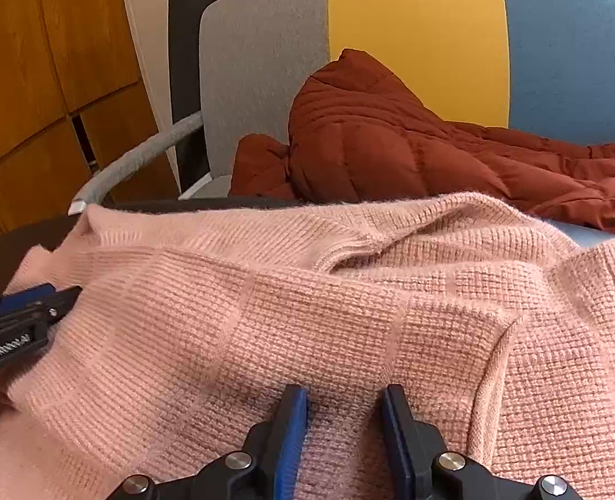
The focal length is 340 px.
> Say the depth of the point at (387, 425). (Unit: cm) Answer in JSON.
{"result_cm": 9.4}
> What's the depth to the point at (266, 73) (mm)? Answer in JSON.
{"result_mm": 750}
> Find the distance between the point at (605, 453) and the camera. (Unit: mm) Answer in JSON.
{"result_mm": 72}
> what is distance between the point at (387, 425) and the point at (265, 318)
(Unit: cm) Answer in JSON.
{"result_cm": 6.4}
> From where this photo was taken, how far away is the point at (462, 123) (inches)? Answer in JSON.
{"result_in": 22.4}
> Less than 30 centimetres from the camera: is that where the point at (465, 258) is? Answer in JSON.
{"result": true}
